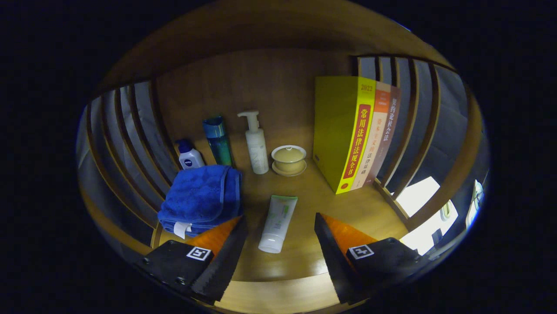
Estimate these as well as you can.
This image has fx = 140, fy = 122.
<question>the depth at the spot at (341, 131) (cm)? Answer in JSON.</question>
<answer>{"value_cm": 24.8}</answer>
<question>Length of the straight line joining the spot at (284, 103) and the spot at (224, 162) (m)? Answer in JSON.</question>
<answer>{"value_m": 0.238}</answer>
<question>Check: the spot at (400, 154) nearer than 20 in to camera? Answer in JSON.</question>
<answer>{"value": true}</answer>
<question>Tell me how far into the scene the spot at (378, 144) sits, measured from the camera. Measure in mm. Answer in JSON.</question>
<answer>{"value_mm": 241}</answer>
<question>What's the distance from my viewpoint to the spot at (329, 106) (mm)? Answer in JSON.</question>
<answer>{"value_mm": 267}</answer>
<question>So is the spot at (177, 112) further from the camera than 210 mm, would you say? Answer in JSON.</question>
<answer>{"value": true}</answer>
